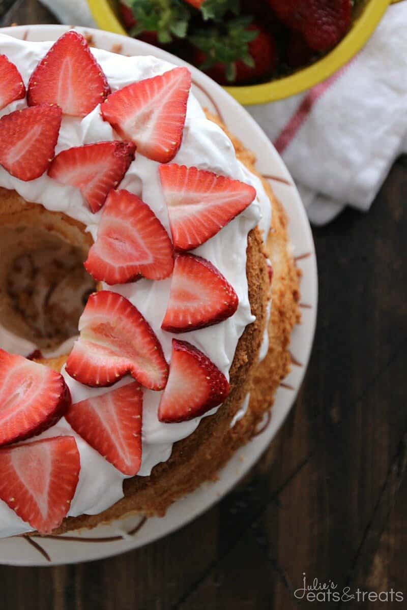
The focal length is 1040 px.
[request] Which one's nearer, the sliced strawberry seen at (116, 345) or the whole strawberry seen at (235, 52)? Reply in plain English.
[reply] Between the whole strawberry seen at (235, 52) and the sliced strawberry seen at (116, 345), the nearer to the camera turns out to be the sliced strawberry.
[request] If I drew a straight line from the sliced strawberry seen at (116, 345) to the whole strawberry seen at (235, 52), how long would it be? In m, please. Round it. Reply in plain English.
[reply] A string stretched from the sliced strawberry seen at (116, 345) to the whole strawberry seen at (235, 52) would measure 0.18 m.
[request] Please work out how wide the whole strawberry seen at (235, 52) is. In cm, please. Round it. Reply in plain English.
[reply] The whole strawberry seen at (235, 52) has a width of 3 cm.
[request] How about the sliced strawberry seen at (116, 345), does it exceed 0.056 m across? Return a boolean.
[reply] False
